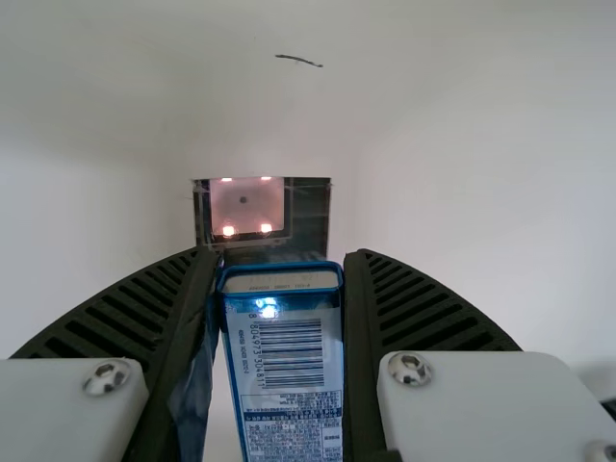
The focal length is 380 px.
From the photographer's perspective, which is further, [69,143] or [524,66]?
[524,66]

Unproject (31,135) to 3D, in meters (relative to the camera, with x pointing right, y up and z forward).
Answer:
(-0.113, 0.037, 0.152)

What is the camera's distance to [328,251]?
0.210m

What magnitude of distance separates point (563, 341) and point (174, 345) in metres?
0.330

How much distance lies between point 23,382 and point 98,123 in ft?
0.408

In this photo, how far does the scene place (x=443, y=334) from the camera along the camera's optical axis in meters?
0.083

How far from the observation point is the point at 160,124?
165mm

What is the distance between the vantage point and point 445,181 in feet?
0.720

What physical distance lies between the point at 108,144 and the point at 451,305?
15.1cm

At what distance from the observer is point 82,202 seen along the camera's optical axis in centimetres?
16.5

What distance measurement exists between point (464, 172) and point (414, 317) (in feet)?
0.522

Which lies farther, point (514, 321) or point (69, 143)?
point (514, 321)

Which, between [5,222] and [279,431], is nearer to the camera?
[279,431]

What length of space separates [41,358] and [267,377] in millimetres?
61

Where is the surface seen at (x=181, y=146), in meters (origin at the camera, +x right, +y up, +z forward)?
(-0.058, 0.036, 0.171)

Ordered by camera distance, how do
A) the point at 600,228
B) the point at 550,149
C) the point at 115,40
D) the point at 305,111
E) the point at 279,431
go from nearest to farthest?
the point at 279,431
the point at 115,40
the point at 305,111
the point at 550,149
the point at 600,228

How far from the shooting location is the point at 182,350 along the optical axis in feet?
0.262

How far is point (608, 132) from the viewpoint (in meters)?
0.247

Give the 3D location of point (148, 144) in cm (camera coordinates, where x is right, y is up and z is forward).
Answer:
(-7.1, 3.6, 16.6)

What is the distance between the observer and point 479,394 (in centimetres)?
6.2

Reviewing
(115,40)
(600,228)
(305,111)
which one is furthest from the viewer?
(600,228)

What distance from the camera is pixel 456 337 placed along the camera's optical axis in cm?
8.3

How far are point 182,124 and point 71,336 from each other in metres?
0.113
